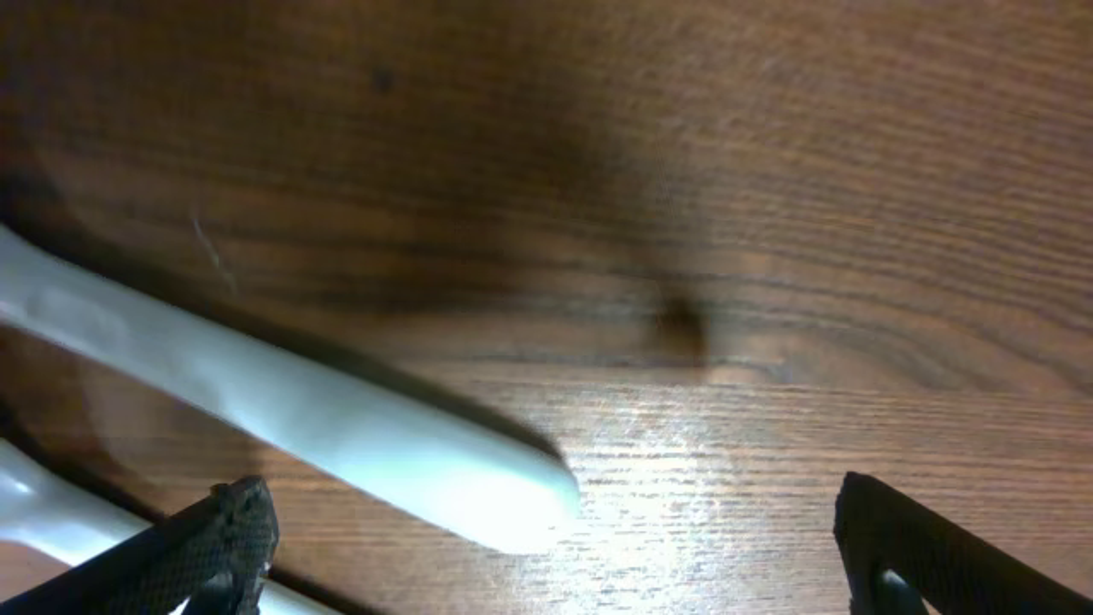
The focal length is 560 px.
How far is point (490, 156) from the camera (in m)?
0.098
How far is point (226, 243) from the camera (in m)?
0.093
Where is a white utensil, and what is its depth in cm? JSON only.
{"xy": [465, 477], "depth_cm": 11.0}
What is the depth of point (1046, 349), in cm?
13.7
